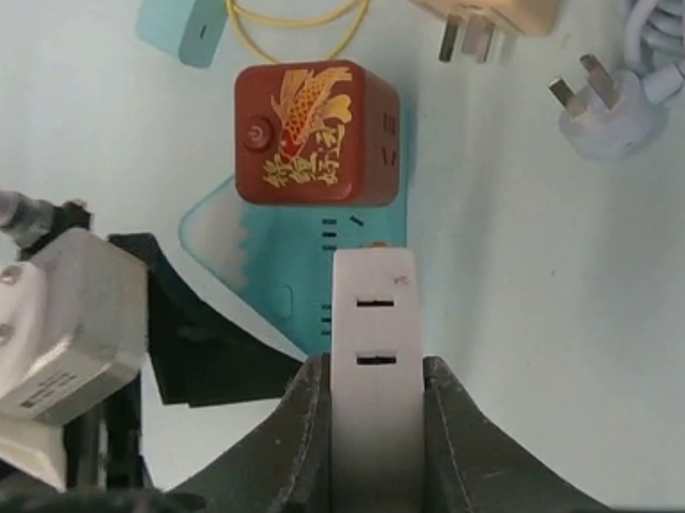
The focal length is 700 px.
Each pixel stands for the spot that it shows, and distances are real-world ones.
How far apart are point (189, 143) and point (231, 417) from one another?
170 millimetres

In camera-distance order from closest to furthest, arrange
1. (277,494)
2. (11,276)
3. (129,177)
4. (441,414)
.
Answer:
(277,494) < (441,414) < (11,276) < (129,177)

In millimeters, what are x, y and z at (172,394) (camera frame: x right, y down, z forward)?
(-78, 64, 325)

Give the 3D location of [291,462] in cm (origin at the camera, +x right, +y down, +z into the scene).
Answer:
(-0.6, 2.6, 8.7)

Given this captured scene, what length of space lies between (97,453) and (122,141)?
0.290 metres

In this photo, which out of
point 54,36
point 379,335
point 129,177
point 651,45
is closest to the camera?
point 379,335

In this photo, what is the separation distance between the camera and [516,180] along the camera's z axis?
323 millimetres

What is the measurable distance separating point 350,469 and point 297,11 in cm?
32.8

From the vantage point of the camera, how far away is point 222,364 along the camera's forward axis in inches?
12.45

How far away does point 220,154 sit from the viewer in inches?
16.81

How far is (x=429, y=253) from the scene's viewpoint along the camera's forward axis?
0.349 metres

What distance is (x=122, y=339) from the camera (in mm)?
195

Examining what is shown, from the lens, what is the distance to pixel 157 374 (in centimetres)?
31.4

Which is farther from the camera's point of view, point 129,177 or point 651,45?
point 129,177

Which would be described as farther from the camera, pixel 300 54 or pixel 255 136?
pixel 300 54

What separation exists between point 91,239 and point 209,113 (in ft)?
0.814

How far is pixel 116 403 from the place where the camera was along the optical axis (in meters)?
0.253

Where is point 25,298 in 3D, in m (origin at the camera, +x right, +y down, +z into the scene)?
(-0.080, 0.011, 0.182)

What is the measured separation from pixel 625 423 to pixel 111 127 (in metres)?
0.370

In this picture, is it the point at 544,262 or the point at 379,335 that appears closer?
the point at 379,335

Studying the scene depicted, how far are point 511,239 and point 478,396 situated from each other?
78mm

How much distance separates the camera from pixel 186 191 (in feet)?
1.454

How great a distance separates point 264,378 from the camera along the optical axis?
33.1cm
